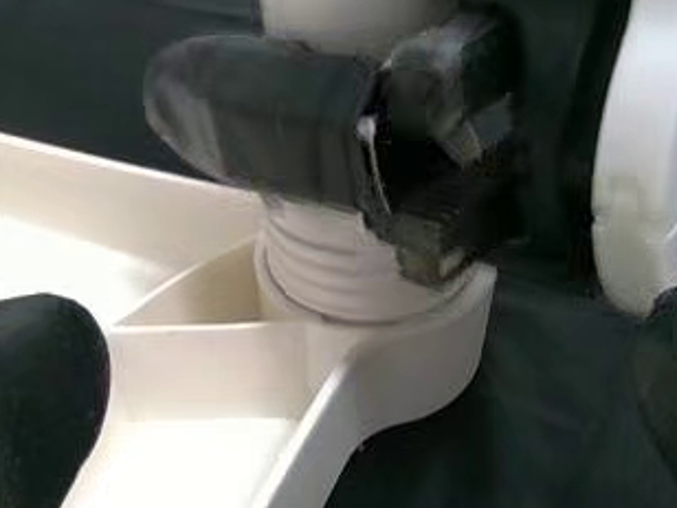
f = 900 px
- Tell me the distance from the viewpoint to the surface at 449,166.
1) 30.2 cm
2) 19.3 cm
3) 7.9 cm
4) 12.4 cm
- 4
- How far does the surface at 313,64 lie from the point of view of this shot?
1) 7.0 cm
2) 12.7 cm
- 2
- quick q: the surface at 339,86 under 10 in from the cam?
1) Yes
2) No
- 1
